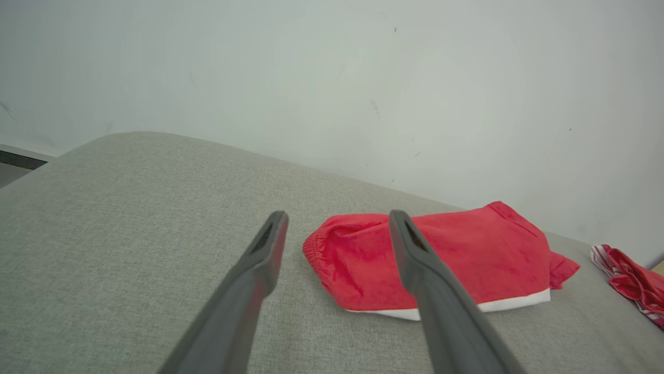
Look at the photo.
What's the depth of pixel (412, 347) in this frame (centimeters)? 18.9 centimeters
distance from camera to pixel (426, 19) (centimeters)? 52.0 centimeters
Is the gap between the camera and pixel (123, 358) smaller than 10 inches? yes
